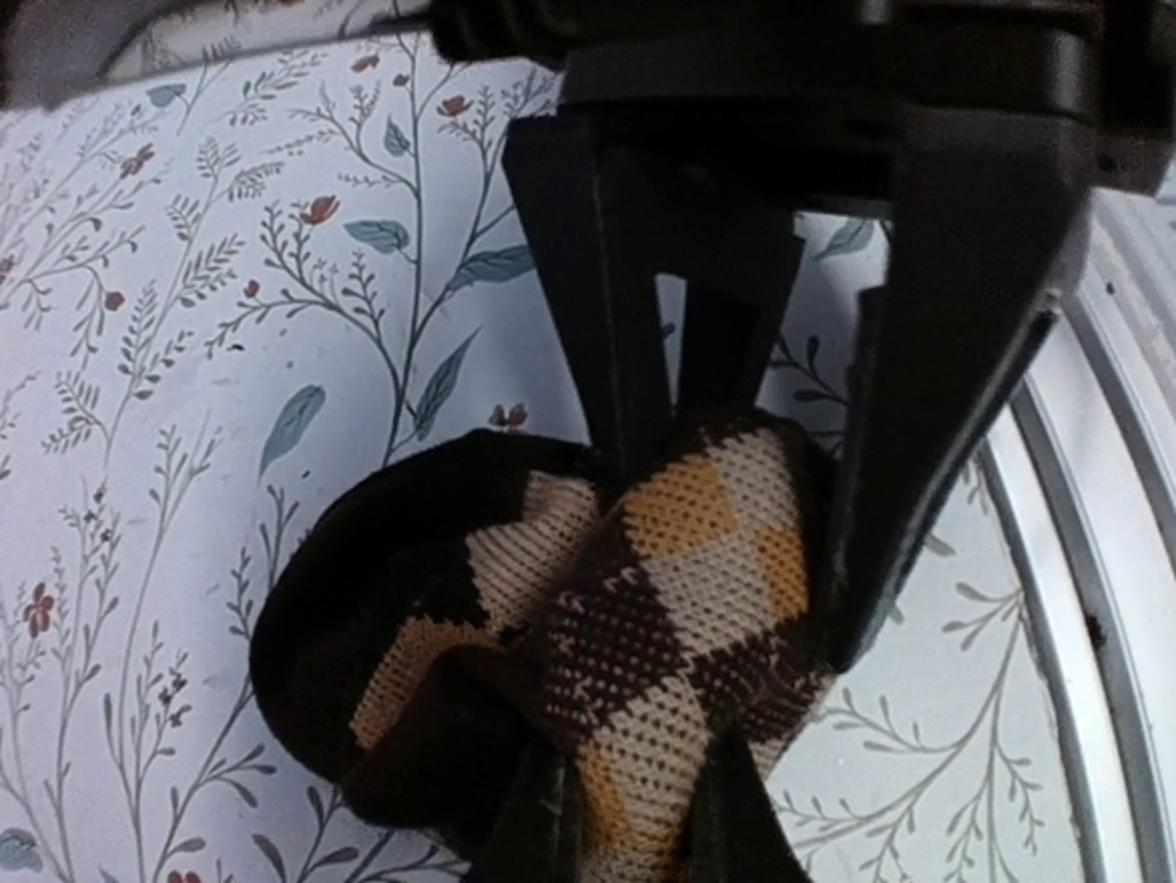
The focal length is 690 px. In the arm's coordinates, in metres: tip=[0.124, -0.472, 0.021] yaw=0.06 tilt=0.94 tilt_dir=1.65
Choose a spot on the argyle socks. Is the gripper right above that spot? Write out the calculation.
Argyle socks: pixel (673, 623)
Going straight down, the gripper lands at: (642, 737)
Gap right in the picture ≈ 0.005 m
Gap up in the picture ≈ 0.015 m
Picture right, in the arm's axes = (cos(yaw), sin(yaw)) = (cos(0.06), sin(0.06)) = (0.998, 0.060)
Picture up, in the arm's axes = (-sin(yaw), cos(yaw)) = (-0.060, 0.998)
Move = gap right × picture right + gap up × picture up = 0.005 × (0.998, 0.060) + 0.015 × (-0.060, 0.998) = (0.004, 0.015) m
New position = tip + move = (0.124, -0.472) + (0.004, 0.015) = (0.128, -0.457) m
Length of the move = √(0.004² + 0.015²) = 0.016 m
Lined up (within 0.02 m)? 0.016 < 0.02, so yes
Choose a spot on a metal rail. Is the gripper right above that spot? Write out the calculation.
Metal rail: pixel (1174, 582)
Going straight down, the gripper lands at: (642, 737)
Gap right in the picture ≈ 0.121 m
Gap up in the picture ≈ 0.020 m
Picture right, in the arm's axes = (cos(yaw), sin(yaw)) = (cos(0.06), sin(0.06)) = (0.998, 0.060)
Picture up, in the arm's axes = (-sin(yaw), cos(yaw)) = (-0.060, 0.998)
Move = gap right × picture right + gap up × picture up = 0.121 × (0.998, 0.060) + 0.020 × (-0.060, 0.998) = (0.120, 0.027) m
New position = tip + move = (0.124, -0.472) + (0.120, 0.027) = (0.244, -0.445) m
Length of the move = √(0.120² + 0.027²) = 0.123 m
Lined up (within 0.02 m)? 0.123 ≥ 0.02, so no
